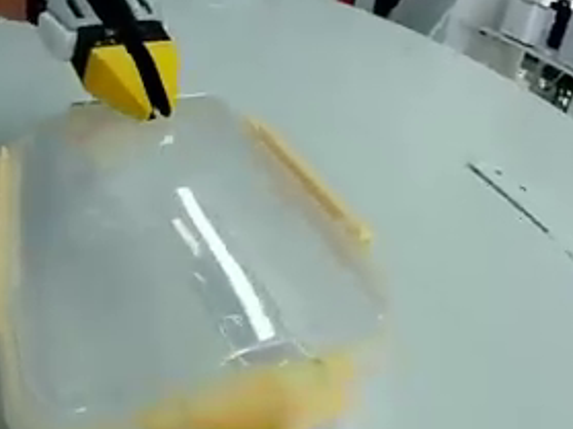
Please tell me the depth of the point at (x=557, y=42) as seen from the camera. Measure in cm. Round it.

Depth: 229 cm.

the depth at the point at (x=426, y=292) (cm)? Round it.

Its depth is about 28 cm.

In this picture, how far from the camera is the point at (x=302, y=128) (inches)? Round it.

I'd estimate 18 in.

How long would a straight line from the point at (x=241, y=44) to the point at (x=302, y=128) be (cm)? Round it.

Straight line: 35 cm.

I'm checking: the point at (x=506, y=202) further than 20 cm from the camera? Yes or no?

yes

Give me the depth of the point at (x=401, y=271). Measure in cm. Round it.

It's about 29 cm away.

